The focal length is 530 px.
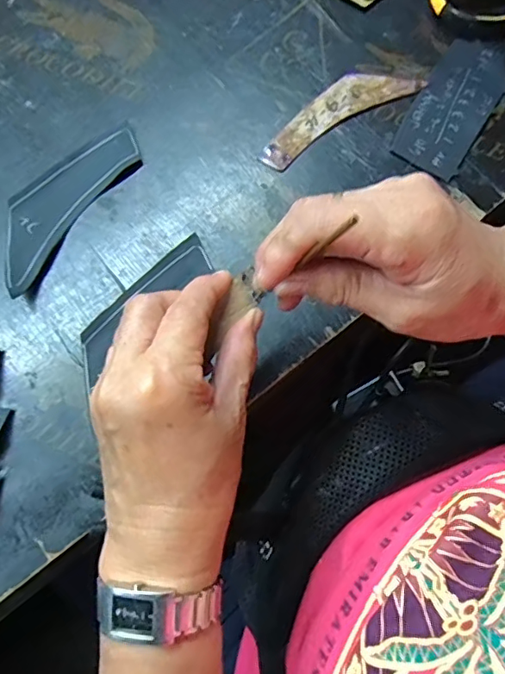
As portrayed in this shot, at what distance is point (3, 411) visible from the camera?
328mm

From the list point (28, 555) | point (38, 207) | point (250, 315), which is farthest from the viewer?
point (38, 207)

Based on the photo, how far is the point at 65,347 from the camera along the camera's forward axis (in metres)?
0.341

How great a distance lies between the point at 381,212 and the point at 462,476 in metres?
0.155

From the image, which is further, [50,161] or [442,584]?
[50,161]

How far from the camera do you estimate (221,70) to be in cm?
38.7

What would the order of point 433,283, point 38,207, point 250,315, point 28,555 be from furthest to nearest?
point 38,207
point 28,555
point 250,315
point 433,283

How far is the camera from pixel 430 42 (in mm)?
387

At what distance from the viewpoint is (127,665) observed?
0.745 ft

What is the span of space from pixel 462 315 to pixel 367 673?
152 millimetres

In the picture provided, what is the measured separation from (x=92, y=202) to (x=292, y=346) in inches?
6.68

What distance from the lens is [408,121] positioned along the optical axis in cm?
37.3

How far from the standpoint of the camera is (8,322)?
34.5 cm

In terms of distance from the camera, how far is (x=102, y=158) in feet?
1.203

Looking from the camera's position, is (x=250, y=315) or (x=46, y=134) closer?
(x=250, y=315)

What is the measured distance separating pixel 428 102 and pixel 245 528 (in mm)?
320

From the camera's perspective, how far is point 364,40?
0.390 m

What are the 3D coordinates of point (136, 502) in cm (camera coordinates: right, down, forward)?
(-5.0, 7.2, 23.0)

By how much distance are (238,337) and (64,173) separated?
0.197 meters

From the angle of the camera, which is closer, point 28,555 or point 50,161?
point 28,555

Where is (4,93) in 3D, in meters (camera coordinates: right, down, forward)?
(-0.181, -0.178, 0.386)

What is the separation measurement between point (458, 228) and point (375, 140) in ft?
0.606

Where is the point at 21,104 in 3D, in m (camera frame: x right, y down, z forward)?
(-0.167, -0.168, 0.383)
